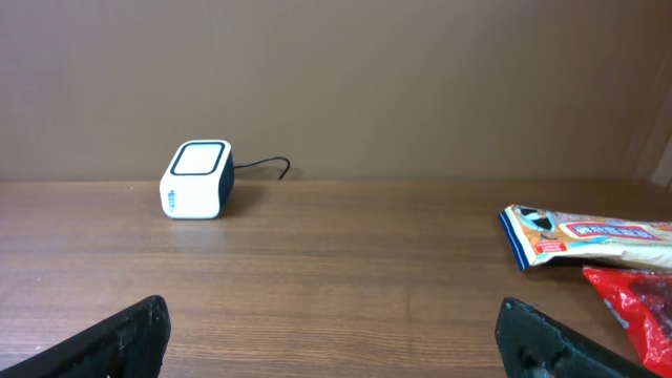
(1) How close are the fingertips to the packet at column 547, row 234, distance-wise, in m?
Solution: 0.399 metres
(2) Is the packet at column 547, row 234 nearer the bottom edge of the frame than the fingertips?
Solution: no
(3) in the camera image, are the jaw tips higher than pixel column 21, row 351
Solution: yes
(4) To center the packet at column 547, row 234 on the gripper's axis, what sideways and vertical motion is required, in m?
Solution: 0.253 metres to the right and 0.146 metres down
